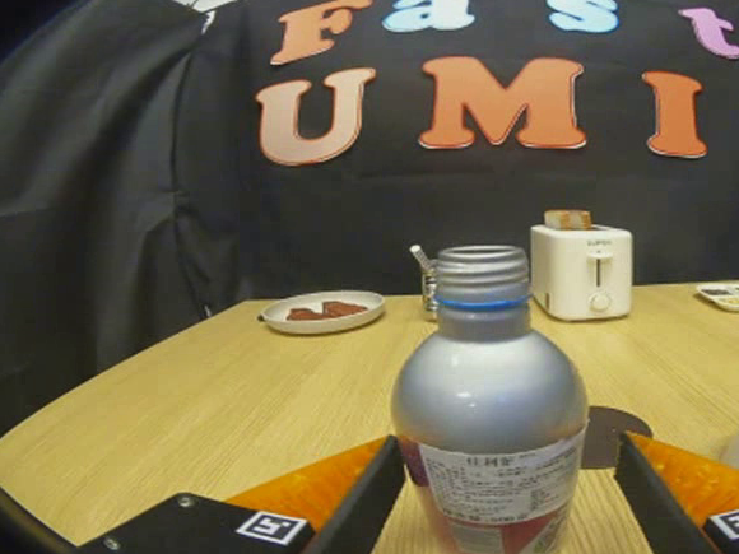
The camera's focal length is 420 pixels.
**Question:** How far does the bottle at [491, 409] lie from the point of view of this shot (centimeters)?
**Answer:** About 10.5 cm

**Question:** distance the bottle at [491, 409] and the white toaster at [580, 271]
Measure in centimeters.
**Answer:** About 45.1 cm

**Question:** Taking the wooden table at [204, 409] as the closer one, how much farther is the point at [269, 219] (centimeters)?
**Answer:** About 53.7 cm

